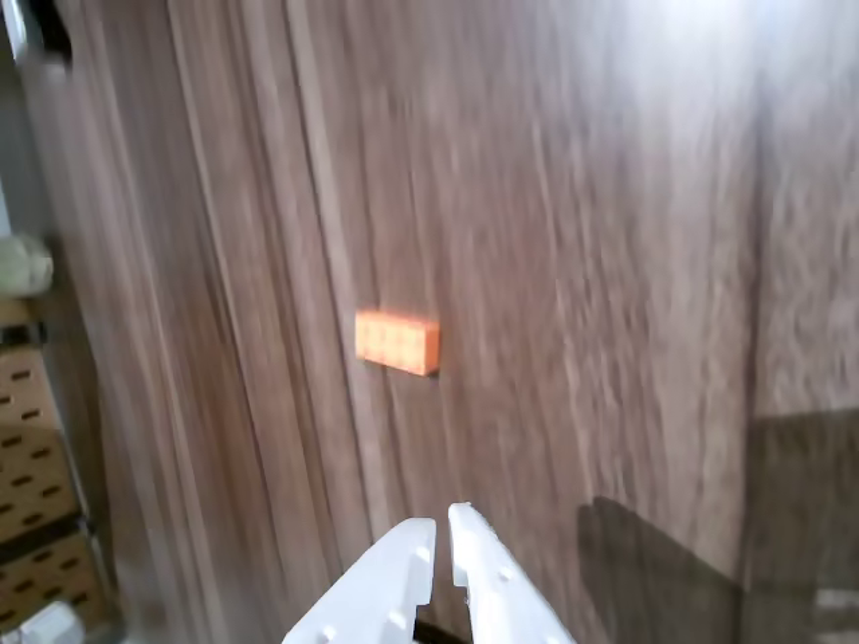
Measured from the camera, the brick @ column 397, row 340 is 16.5 centimetres away.
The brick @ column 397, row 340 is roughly 1.9 centimetres across.
